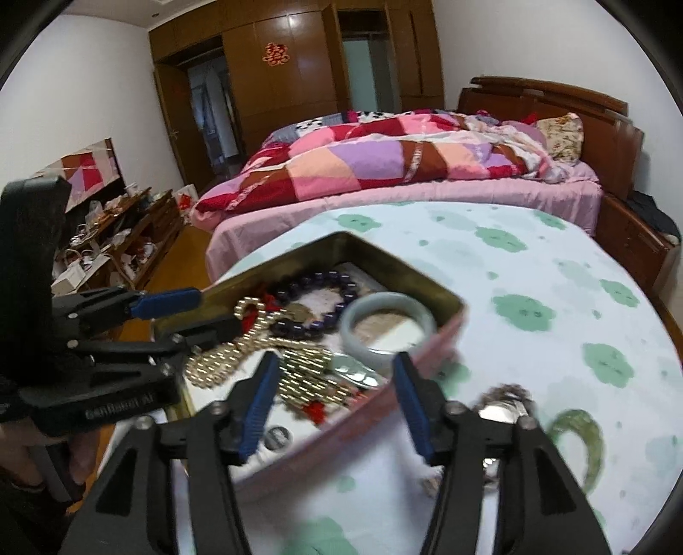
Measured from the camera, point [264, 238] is 81.9cm away.
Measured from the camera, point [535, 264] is 23.1cm away.
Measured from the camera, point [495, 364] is 16.6cm away.
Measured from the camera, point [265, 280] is 22.9cm away.
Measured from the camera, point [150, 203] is 159.8cm away.
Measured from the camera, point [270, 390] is 9.9cm away.
